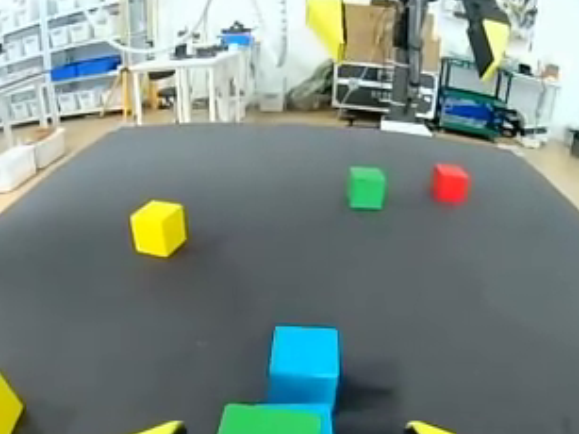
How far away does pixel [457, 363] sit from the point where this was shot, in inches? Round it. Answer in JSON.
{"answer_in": 8}
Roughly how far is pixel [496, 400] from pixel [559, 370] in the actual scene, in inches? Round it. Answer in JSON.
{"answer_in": 2}
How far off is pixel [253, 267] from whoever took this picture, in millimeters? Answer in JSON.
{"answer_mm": 280}
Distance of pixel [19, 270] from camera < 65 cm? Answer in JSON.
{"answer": true}
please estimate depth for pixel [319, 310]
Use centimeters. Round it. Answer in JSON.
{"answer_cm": 24}
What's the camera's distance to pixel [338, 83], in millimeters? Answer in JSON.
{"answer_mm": 3593}
